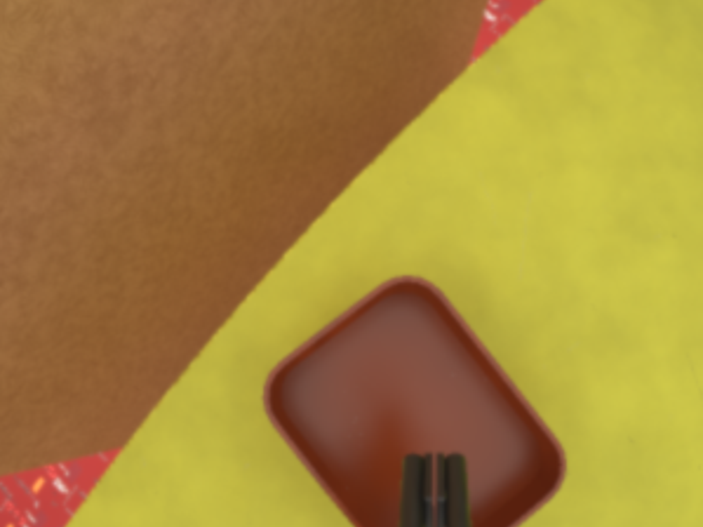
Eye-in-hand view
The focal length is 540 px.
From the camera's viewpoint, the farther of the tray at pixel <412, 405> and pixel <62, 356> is pixel <62, 356>.
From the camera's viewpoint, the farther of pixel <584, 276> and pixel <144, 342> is pixel <144, 342>.
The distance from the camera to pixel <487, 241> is 29.7 cm.
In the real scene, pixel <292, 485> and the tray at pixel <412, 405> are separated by 7.8 cm, point to point.
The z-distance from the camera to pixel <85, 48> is 29.9 cm.
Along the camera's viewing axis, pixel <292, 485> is 27.3 cm out.
